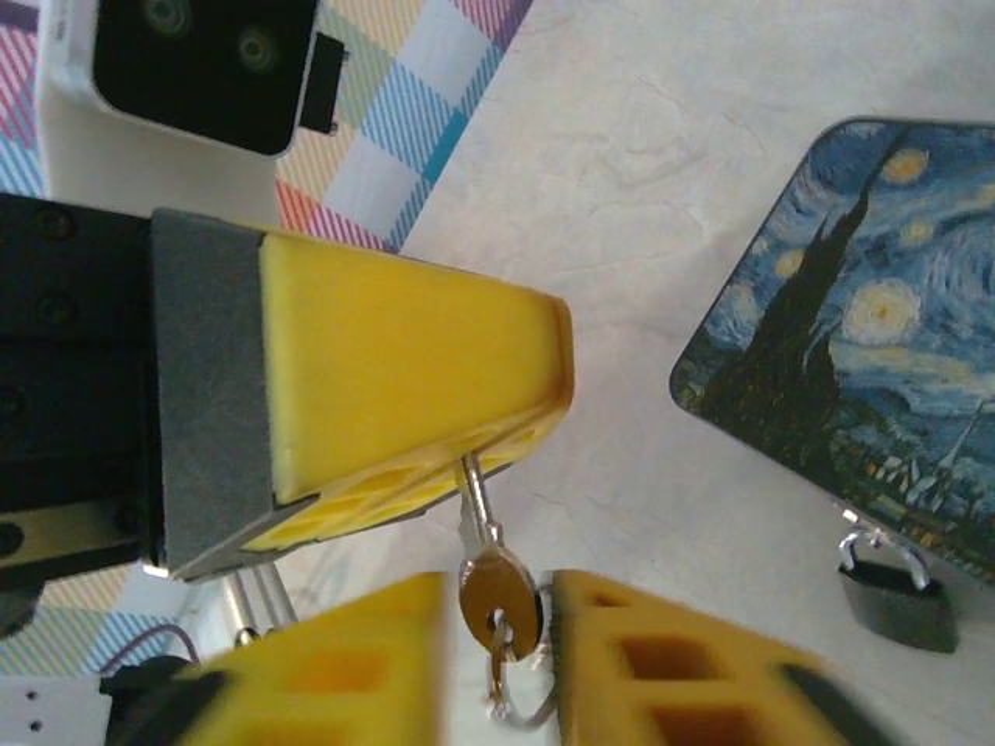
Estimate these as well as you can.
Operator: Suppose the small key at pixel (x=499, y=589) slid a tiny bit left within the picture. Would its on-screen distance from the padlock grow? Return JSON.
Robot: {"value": "yes"}
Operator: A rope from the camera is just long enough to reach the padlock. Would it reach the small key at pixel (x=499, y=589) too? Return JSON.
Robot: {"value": "yes"}
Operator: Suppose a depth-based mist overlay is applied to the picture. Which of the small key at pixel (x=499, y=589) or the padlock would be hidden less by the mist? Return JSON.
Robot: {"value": "the small key"}
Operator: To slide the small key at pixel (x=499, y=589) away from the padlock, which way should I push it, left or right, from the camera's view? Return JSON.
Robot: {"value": "left"}
